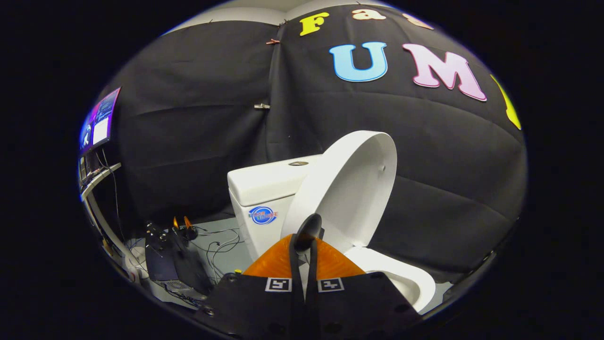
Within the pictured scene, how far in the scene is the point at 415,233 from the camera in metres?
0.543

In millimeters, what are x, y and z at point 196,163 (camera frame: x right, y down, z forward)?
(-678, -89, 773)

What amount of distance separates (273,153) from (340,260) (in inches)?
41.93

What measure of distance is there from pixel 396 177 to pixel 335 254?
0.613 meters

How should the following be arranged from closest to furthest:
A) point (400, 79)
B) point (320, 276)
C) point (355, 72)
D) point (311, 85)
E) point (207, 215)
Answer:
point (320, 276) → point (400, 79) → point (355, 72) → point (311, 85) → point (207, 215)

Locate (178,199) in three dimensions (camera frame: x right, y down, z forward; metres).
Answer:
(-0.872, 0.182, 0.770)

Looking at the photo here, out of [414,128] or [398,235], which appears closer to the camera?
[414,128]

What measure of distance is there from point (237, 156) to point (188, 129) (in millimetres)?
401

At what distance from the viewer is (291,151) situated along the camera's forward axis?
107.3 centimetres

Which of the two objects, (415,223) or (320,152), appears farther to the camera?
(320,152)

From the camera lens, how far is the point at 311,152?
934 mm

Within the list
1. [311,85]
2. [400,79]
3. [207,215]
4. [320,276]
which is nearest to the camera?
[320,276]

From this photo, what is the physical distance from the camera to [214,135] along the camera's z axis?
0.794 meters

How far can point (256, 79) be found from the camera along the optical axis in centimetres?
84.6

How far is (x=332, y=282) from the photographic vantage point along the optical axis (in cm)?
6.4

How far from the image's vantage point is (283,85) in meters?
0.944

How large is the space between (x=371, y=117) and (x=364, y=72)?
28.7cm

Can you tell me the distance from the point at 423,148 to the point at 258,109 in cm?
100.8

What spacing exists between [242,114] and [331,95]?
577mm

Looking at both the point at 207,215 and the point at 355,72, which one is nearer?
the point at 355,72

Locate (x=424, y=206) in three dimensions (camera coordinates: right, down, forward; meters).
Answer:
(0.504, 0.149, 0.506)

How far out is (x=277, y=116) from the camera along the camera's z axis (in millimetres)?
1010

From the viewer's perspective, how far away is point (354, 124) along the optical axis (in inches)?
26.89
